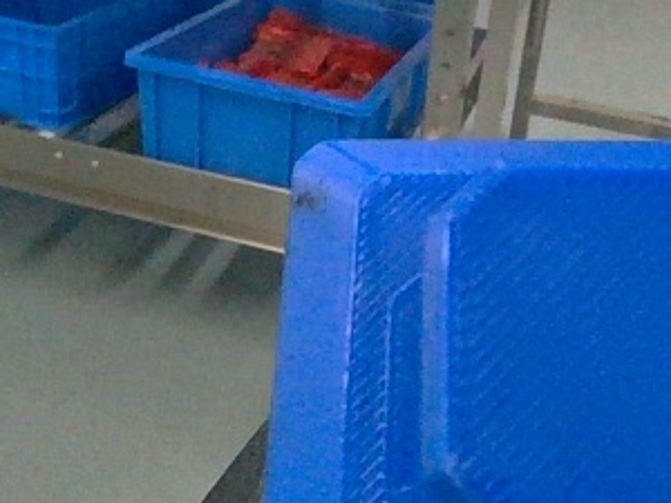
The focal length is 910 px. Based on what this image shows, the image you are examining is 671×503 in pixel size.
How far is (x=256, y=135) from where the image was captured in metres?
1.269

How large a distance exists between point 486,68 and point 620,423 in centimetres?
123.5

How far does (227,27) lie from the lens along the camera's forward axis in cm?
150.6

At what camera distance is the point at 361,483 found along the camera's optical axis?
0.208ft

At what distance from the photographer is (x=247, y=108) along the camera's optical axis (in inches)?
49.14

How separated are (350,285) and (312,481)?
1.4 cm

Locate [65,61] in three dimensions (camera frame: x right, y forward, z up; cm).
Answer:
(-38.9, 138.1, 28.0)

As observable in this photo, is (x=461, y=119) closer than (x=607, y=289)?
No

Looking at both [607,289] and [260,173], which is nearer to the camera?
[607,289]

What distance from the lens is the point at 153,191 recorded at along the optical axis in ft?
4.447

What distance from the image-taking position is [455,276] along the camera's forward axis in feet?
0.212

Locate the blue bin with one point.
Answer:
[25,21]

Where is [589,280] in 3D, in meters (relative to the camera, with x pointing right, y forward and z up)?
(0.018, 0.064, -0.002)

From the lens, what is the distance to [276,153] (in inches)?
50.00

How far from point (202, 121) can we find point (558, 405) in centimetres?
125.4

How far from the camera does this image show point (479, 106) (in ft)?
4.253

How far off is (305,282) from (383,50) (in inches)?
58.99
